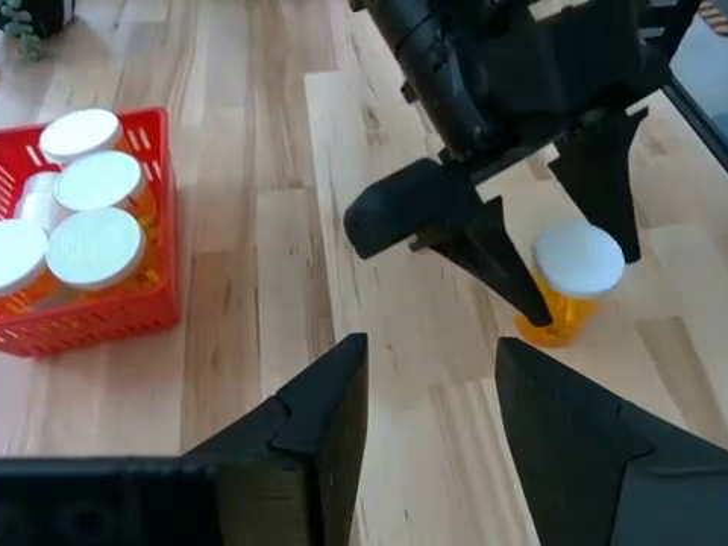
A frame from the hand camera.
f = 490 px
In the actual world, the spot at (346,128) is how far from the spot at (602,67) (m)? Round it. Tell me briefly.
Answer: About 0.24 meters.
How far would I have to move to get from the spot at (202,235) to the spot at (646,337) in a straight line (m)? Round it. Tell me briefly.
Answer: It's about 0.29 meters.
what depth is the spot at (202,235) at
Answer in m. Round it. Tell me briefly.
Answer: It's about 0.34 meters away.
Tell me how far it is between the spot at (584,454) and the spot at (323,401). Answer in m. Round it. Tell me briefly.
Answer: Around 0.04 meters.
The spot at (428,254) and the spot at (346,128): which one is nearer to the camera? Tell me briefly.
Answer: Going with the spot at (428,254).
